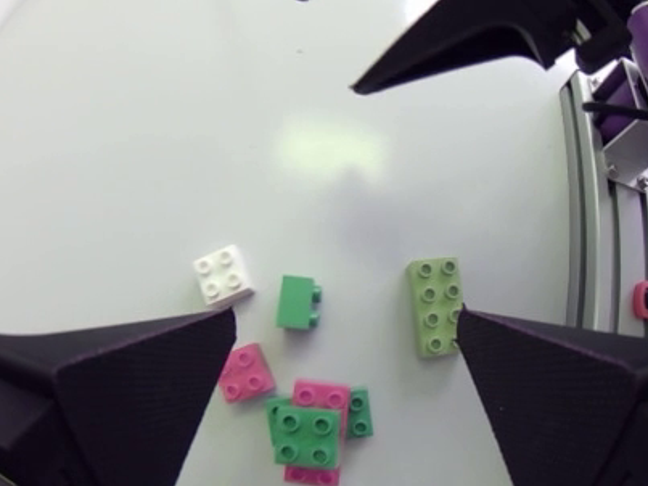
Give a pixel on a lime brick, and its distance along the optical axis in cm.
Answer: (x=436, y=304), 22.3 centimeters
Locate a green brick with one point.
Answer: (x=309, y=432)
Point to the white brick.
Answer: (x=222, y=274)
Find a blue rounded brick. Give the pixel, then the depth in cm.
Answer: Not found.
